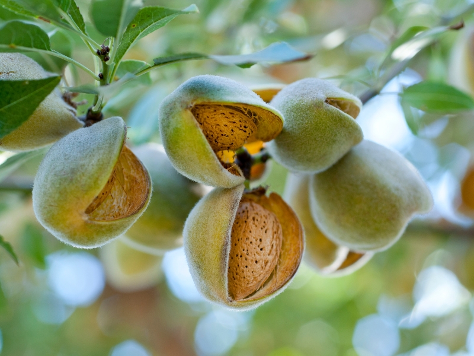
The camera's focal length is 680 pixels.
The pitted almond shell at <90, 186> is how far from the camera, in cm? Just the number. 19.3
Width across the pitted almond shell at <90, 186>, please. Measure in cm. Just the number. 3.3
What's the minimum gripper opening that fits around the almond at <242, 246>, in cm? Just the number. 3.9
